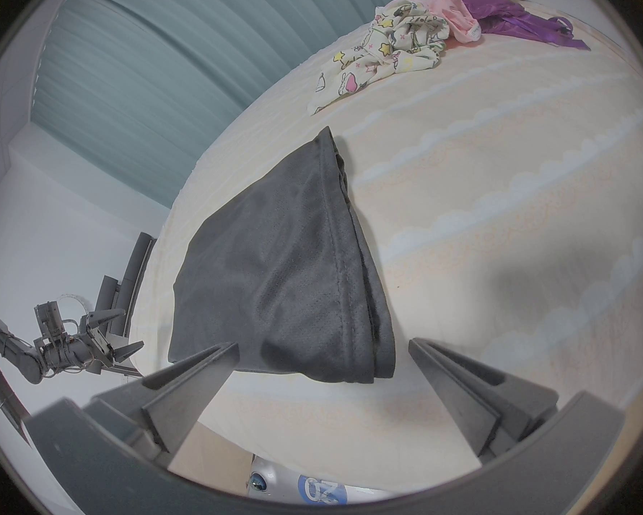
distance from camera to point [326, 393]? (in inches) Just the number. 4.0
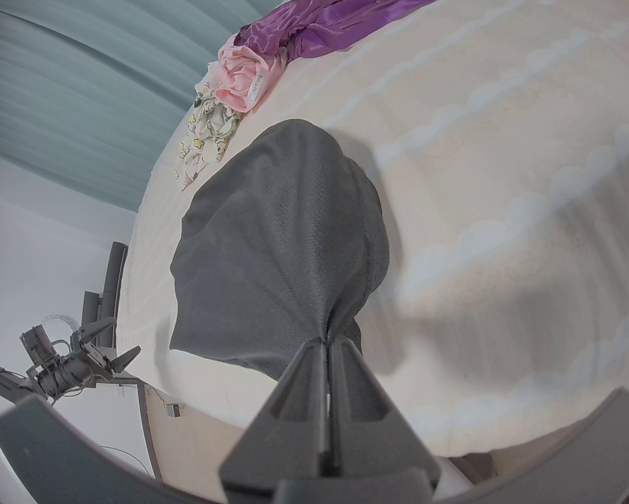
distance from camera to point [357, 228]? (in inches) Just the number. 4.3
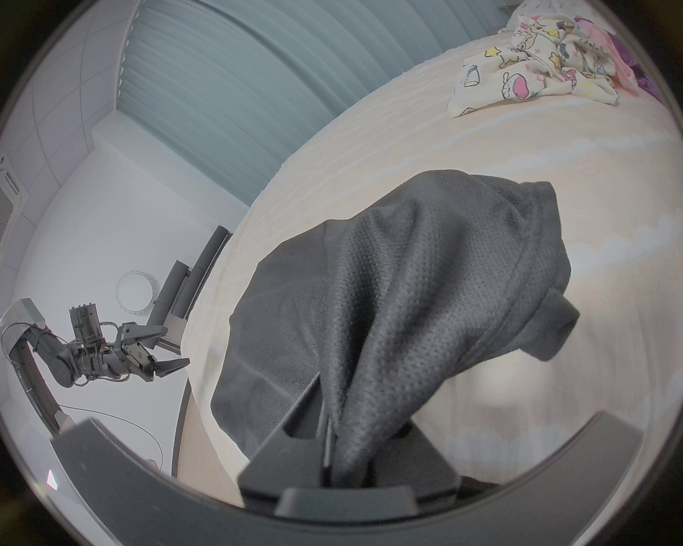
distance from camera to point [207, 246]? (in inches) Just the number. 74.9
